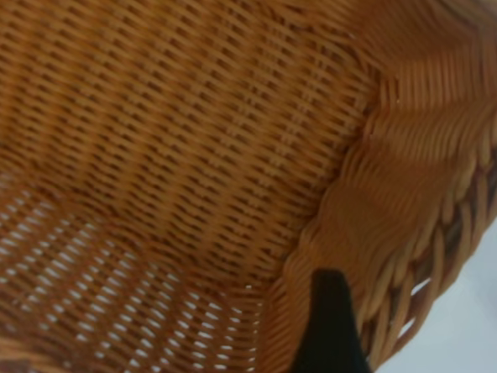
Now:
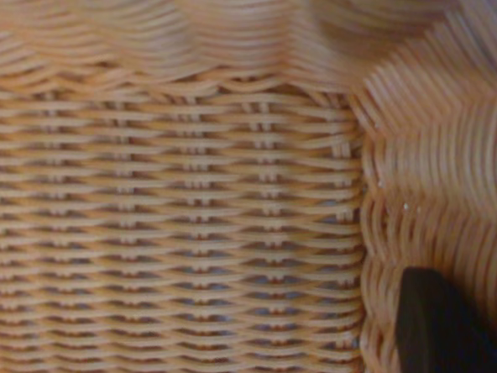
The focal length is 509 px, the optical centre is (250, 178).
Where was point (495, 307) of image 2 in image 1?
on the gripper
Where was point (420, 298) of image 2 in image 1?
on the gripper
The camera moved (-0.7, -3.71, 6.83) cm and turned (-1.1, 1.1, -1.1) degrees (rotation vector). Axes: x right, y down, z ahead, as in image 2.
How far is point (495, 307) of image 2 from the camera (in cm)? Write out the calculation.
Same point in image 1: it moves with the camera, so can't triangulate
Estimated depth ≈ 10.0 cm
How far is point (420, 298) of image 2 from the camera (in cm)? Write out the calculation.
Same point in image 1: it moves with the camera, so can't triangulate
Estimated depth ≈ 10.7 cm
